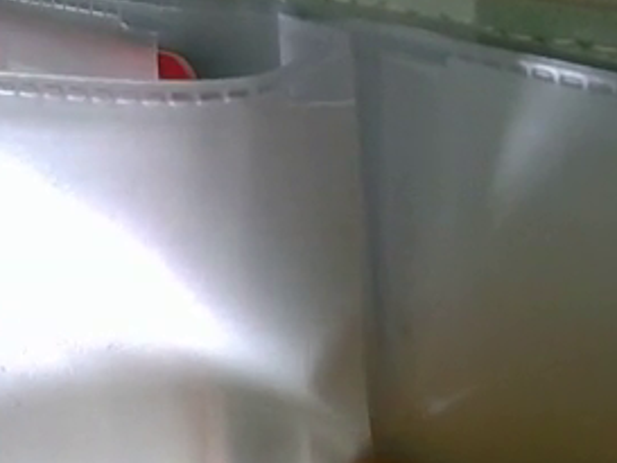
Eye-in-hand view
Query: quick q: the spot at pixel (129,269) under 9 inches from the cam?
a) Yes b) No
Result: a)
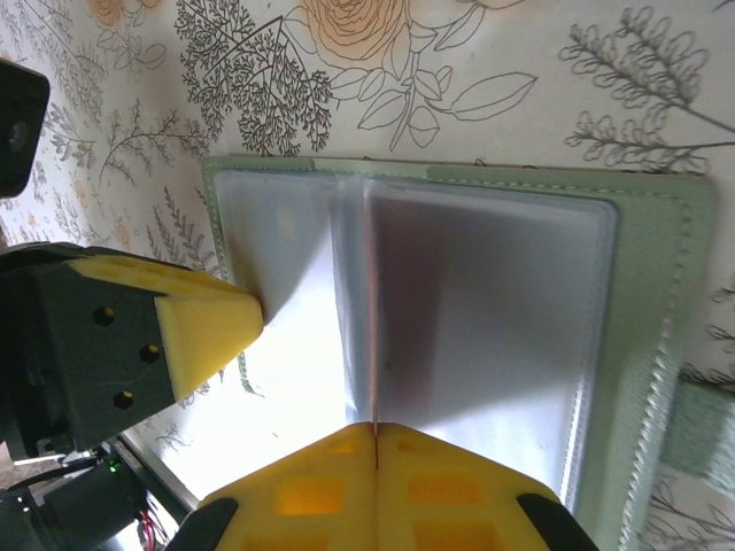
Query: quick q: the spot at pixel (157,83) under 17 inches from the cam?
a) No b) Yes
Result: b)
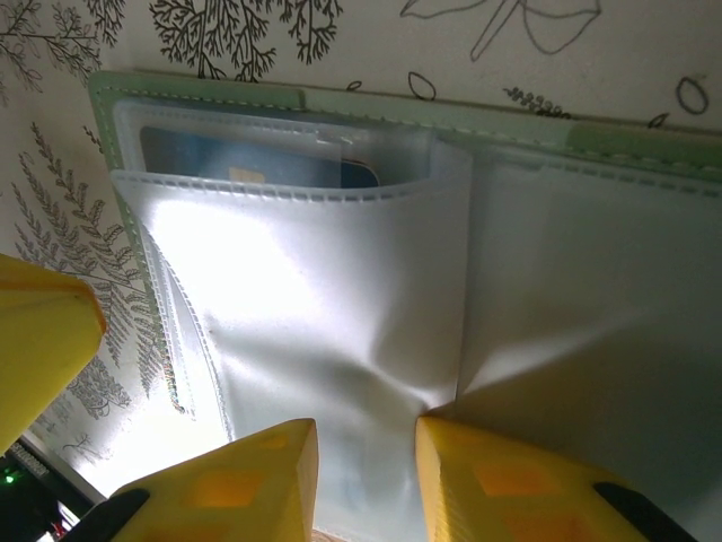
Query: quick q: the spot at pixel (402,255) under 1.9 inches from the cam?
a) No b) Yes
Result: a)
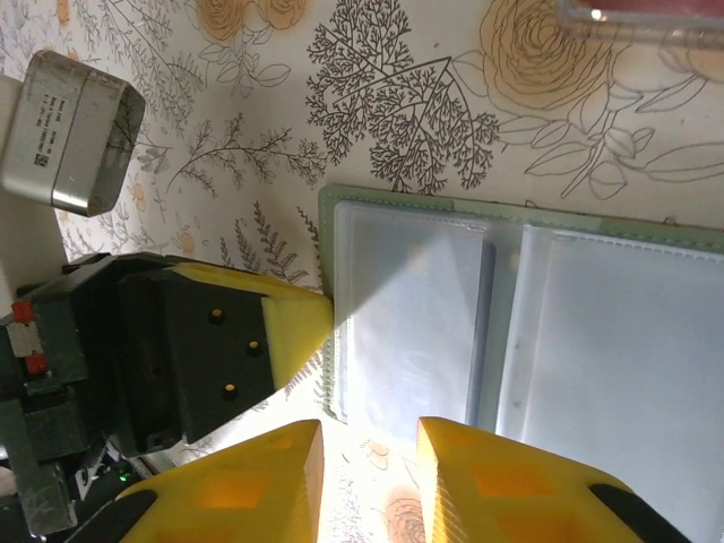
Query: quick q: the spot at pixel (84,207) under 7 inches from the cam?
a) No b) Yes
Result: b)
